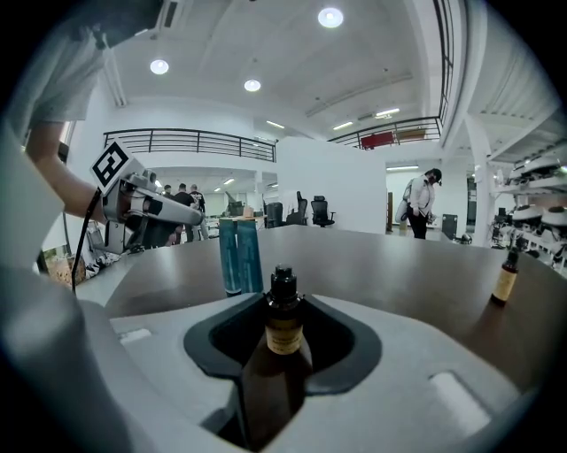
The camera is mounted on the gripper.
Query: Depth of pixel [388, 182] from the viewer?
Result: Estimated at 415.6 cm.
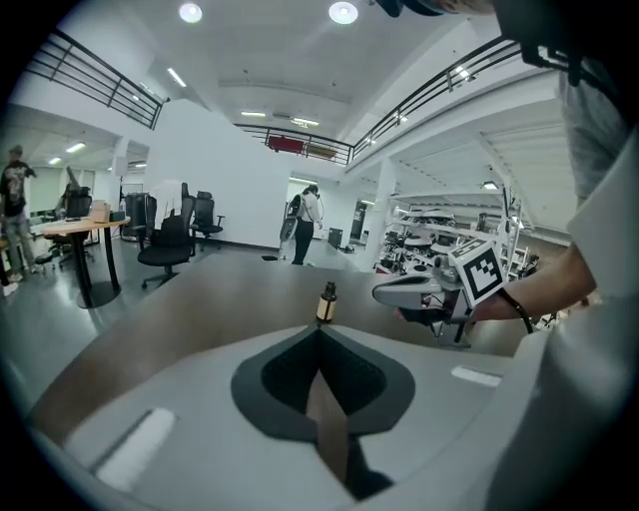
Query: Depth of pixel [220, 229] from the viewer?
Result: Estimated at 271.3 cm.
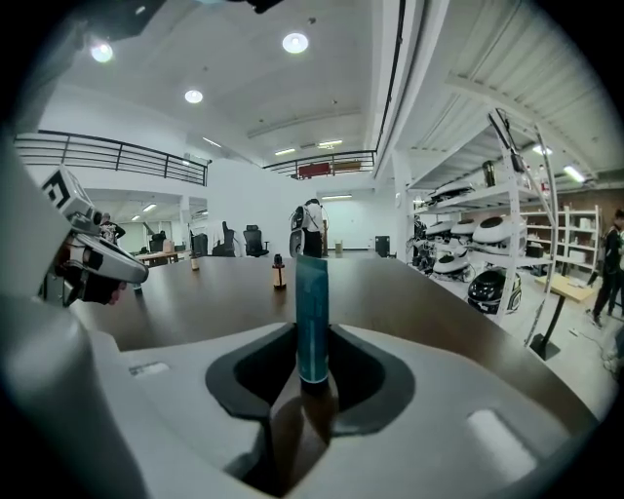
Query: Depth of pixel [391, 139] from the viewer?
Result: Estimated at 207.3 cm.
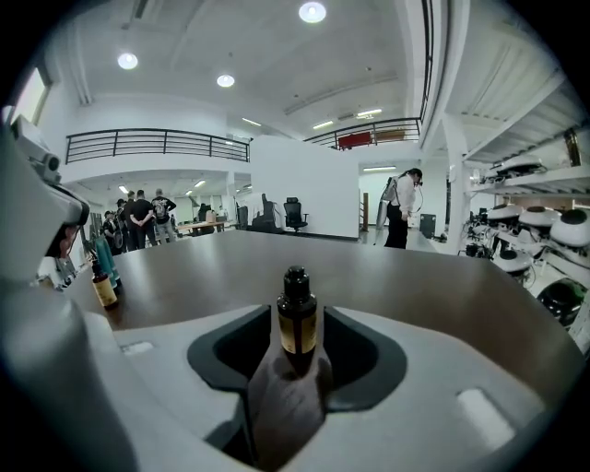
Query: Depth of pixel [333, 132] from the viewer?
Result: Estimated at 421.6 cm.
